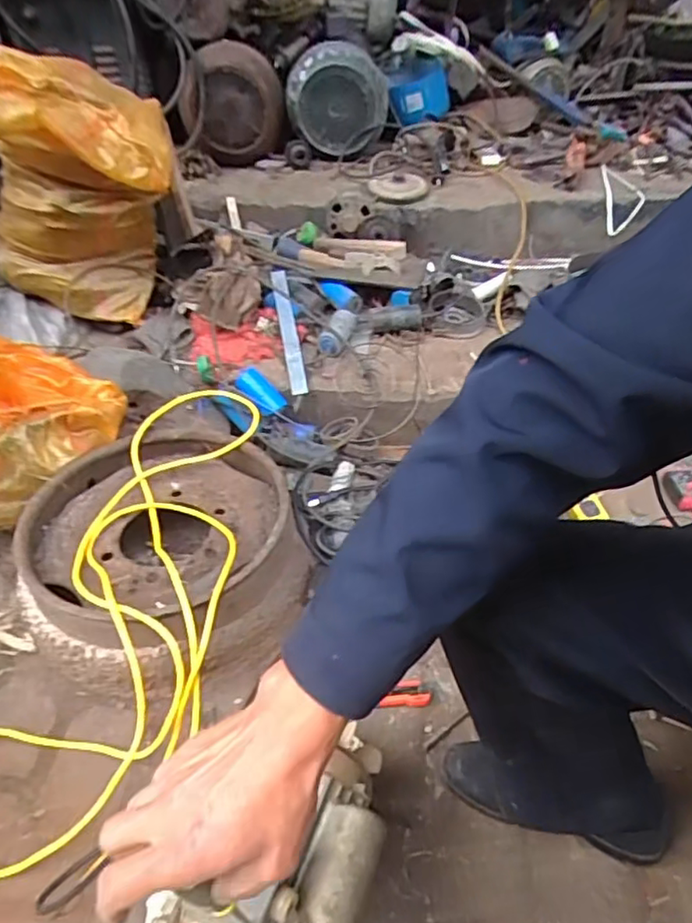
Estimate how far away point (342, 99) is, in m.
1.465
